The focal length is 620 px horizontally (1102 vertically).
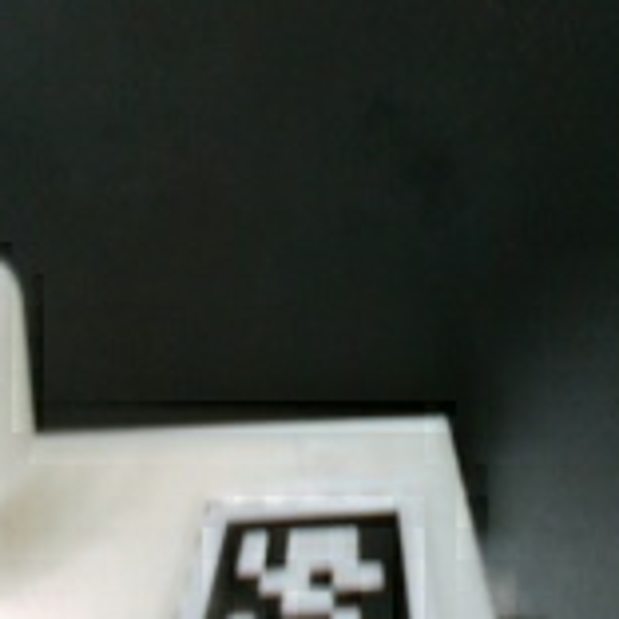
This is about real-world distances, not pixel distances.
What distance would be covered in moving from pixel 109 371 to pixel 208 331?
15mm

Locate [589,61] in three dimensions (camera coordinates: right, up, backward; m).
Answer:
(0.038, 0.019, -0.083)

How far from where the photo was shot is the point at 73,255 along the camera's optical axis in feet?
0.306

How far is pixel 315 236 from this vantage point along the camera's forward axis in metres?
0.090

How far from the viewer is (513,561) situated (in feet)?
0.314

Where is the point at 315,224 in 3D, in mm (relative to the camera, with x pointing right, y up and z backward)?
(1, 7, -90)

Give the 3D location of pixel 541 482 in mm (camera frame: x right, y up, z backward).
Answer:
(36, -15, -93)

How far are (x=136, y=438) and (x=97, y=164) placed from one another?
23mm

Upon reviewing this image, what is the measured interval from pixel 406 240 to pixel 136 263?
39 millimetres

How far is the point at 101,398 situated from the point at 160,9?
1.32 inches

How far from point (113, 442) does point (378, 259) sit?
4.1cm

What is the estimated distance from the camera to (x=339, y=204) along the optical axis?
8.9cm

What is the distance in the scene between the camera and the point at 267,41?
8.6 cm

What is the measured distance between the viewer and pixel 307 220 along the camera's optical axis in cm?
9.0

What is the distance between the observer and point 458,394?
0.092 meters

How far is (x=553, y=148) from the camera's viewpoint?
85 millimetres

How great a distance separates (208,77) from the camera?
88 mm
